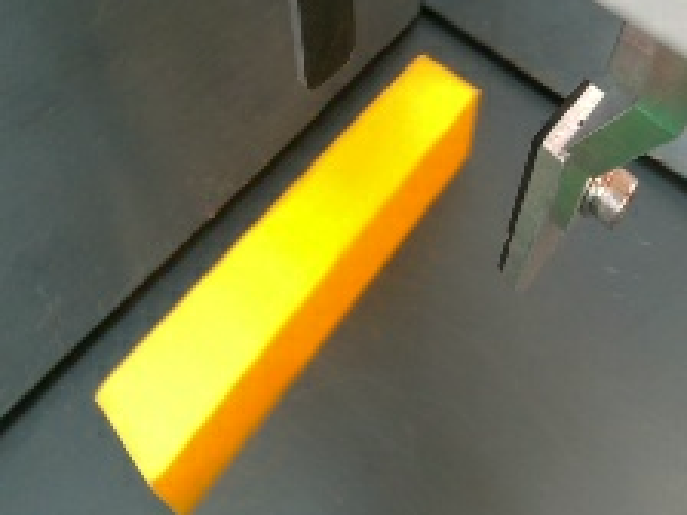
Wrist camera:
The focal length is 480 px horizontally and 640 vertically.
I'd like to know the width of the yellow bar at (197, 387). 5.3cm
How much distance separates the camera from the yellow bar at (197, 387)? 17.4cm
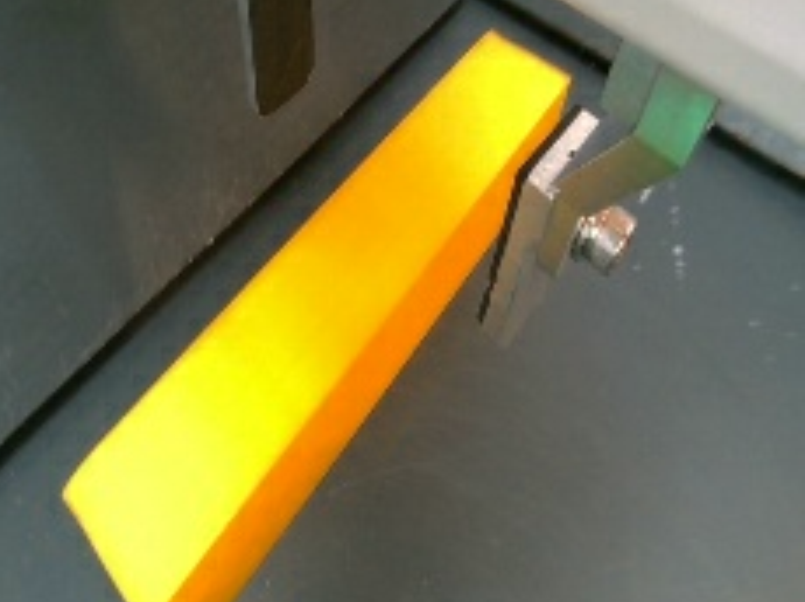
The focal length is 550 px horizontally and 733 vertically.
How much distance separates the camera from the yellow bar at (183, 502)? 13.4cm
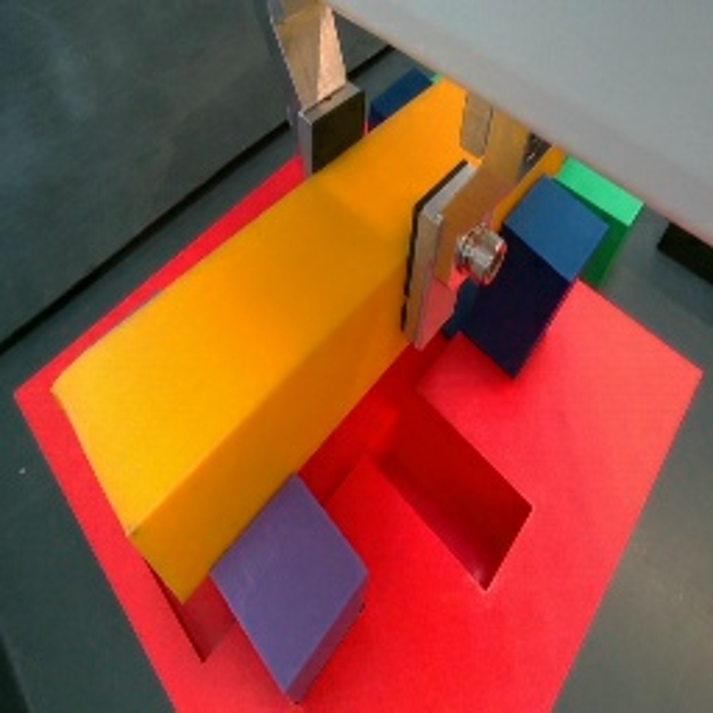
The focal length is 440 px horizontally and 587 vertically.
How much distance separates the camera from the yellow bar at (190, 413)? 9.3cm
